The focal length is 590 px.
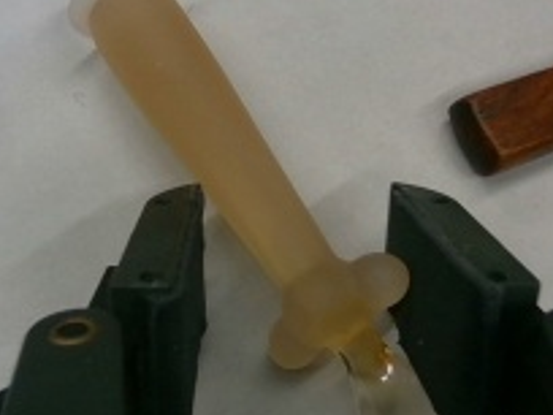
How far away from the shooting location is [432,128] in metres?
0.122

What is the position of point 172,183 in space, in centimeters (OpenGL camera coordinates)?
(-2.1, 0.5, -11.5)

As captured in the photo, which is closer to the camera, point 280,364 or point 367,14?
point 280,364

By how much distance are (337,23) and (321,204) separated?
4.2cm

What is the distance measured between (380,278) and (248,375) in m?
0.036

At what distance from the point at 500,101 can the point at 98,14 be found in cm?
7.9

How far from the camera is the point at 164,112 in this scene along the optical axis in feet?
0.321

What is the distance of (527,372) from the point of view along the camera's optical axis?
0.069m

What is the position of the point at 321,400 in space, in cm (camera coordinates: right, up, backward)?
(0.8, -3.4, -10.5)

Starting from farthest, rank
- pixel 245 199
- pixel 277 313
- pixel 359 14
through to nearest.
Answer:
pixel 359 14, pixel 277 313, pixel 245 199

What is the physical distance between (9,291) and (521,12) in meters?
0.122

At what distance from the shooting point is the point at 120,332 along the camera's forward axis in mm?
65

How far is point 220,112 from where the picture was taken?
9.4 centimetres

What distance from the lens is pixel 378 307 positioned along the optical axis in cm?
8.1

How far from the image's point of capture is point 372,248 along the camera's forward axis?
0.114 m

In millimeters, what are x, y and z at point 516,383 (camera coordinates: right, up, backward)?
(28, -21, -71)

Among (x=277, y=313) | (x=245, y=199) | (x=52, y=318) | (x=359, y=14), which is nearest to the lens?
(x=52, y=318)

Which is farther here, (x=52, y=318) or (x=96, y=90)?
(x=96, y=90)

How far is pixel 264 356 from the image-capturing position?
0.106 m

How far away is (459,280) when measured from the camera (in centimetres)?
7.2
